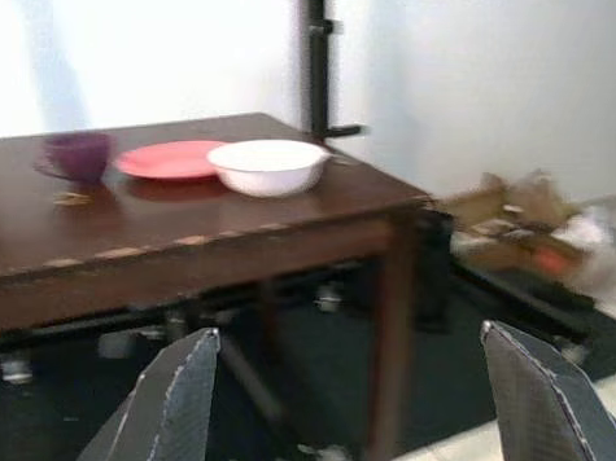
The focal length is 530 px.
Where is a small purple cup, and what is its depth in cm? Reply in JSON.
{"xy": [75, 149], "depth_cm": 69.0}
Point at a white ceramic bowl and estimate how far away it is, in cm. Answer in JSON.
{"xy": [243, 175], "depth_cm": 64.6}
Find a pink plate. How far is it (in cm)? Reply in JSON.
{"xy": [170, 159], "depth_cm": 82.1}
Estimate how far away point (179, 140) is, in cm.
95.1
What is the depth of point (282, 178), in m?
0.640
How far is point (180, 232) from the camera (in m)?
0.575
